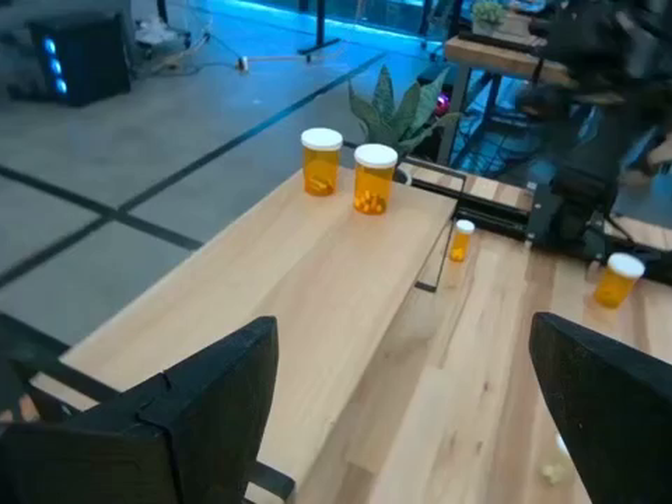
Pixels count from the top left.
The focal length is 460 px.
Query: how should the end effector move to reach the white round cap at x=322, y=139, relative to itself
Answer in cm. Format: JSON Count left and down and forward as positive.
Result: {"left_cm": 5.6, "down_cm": -0.6, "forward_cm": 41.7}
